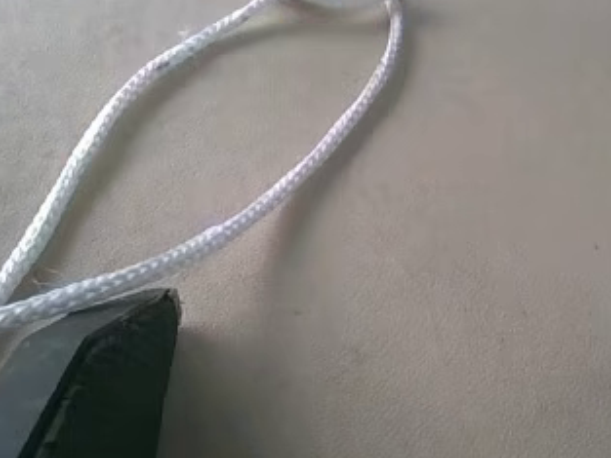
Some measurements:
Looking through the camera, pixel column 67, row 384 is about 7.0 cm away.
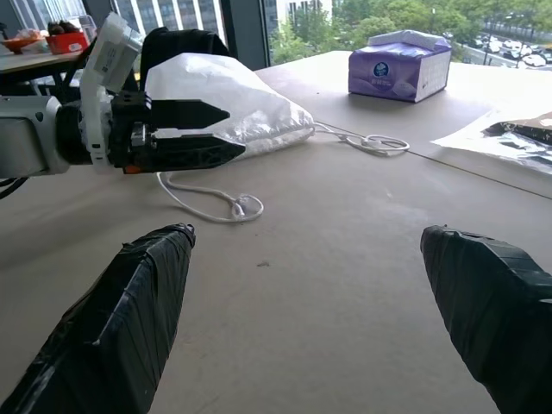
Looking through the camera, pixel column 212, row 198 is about 31.6 cm away.
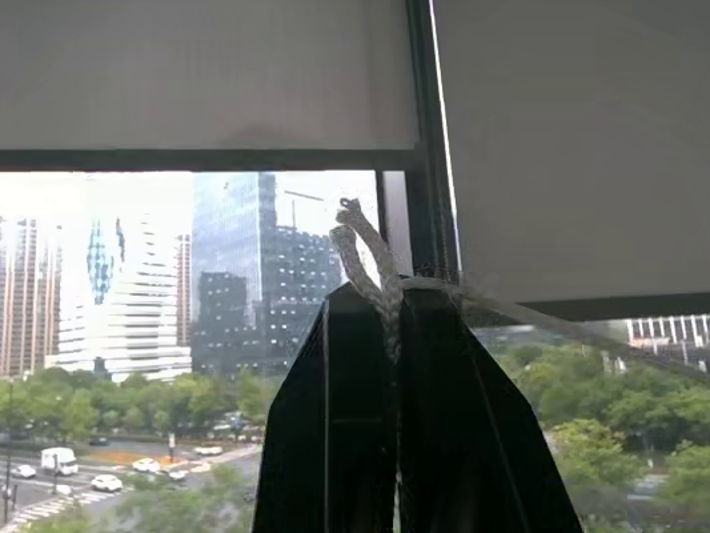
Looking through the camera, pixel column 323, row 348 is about 7.4 cm away.
